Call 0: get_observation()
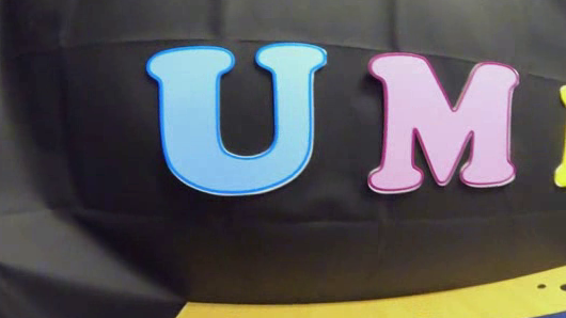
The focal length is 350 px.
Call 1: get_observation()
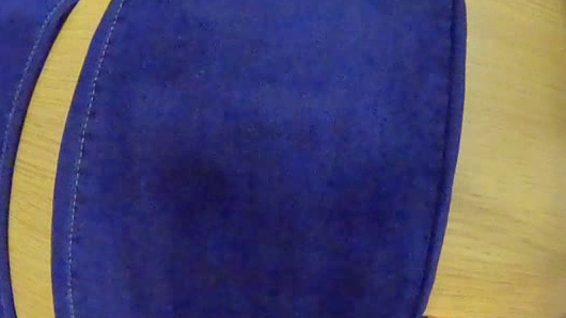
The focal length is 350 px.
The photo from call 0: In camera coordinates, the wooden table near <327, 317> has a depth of 66.2 centimetres.
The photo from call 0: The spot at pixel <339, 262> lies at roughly 68.6 centimetres from the camera.
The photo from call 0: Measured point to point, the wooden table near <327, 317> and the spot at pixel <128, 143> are 58.1 centimetres apart.
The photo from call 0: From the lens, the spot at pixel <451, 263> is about 68.6 centimetres away.
